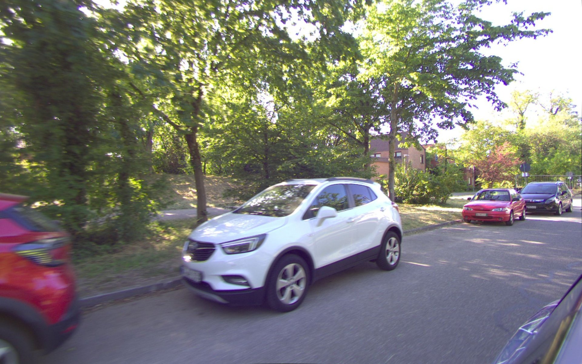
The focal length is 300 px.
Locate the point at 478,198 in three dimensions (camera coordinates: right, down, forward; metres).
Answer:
(7.79, 0.79, 12.23)

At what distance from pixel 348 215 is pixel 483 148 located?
4232 centimetres

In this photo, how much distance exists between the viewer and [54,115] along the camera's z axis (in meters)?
6.15

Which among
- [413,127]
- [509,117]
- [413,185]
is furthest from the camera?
[509,117]

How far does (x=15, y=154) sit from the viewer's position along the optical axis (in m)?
4.86

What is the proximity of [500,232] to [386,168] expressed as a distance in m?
33.9

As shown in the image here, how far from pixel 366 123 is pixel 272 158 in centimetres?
719

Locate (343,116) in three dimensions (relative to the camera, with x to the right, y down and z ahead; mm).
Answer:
(3441, -3621, 18225)

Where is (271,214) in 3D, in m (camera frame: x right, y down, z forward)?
(-0.23, 0.49, 4.30)

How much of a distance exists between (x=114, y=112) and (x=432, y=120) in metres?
16.1

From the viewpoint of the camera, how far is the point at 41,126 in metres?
4.78

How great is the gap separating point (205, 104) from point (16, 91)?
3045 mm

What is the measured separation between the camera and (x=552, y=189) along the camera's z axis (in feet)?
49.9

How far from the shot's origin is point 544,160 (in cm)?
3563

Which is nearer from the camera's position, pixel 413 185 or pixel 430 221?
pixel 430 221

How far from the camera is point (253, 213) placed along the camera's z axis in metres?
4.31

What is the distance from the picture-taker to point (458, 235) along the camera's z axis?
8.92m

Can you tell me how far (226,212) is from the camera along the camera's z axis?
4834mm

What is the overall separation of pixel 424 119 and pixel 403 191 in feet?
15.1

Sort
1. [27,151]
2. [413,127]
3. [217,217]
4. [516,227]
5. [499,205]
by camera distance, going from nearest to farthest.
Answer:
[217,217]
[27,151]
[516,227]
[499,205]
[413,127]

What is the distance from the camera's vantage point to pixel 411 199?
1942 cm

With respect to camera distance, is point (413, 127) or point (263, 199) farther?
point (413, 127)

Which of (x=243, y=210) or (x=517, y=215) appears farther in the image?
(x=517, y=215)
